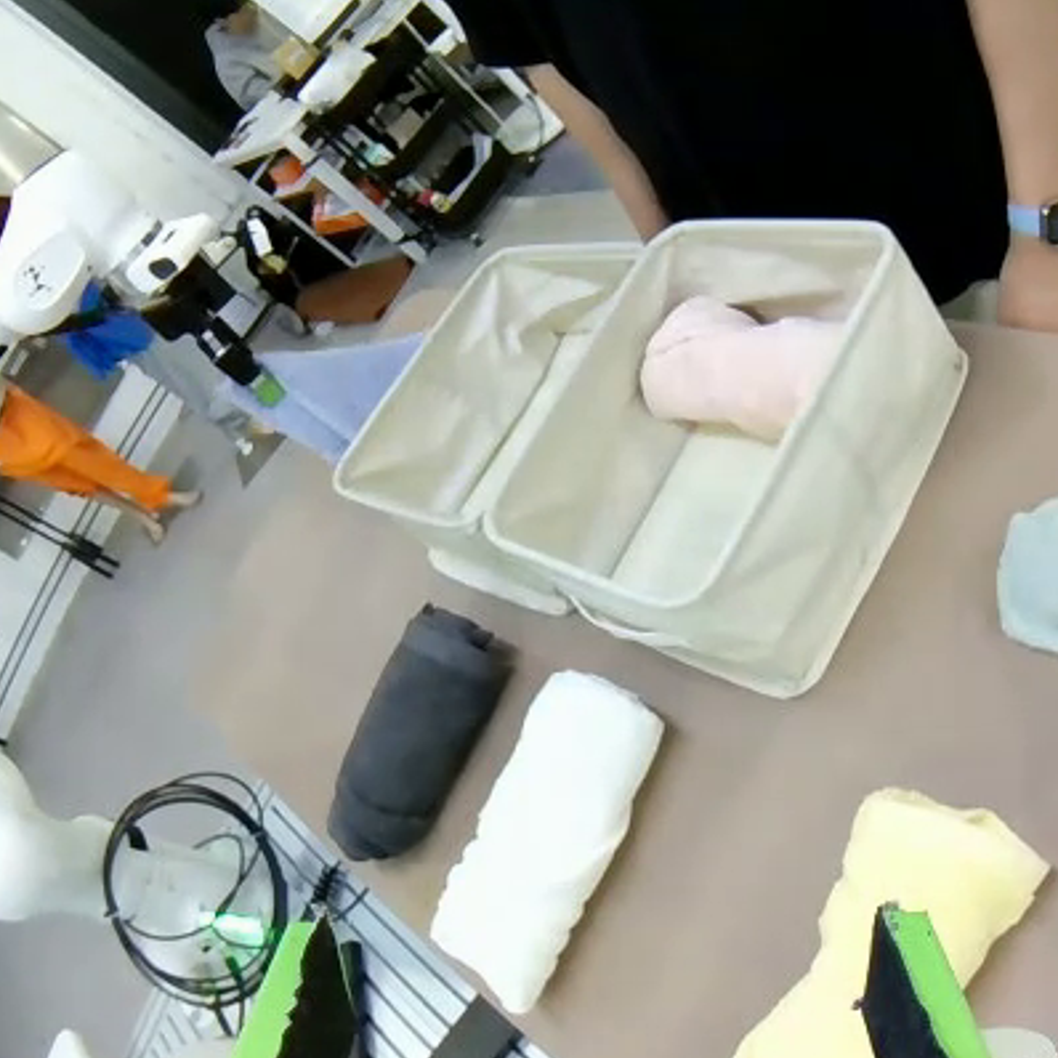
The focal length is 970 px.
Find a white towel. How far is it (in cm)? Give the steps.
Location: (556, 809)
Edges: (479, 975), (617, 690)
Span in the image = sqrt((617 - 479)**2 + (975 - 690)**2) = 317 px
Physical span ~ 20.7 cm
Distance = focal length * physical span / span in the image = 970 * 20.7 / 317 = 63.3 cm
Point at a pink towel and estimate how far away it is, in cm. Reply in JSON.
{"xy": [716, 365], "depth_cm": 62.8}
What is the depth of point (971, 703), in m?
0.543
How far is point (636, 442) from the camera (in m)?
0.731
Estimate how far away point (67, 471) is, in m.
3.335
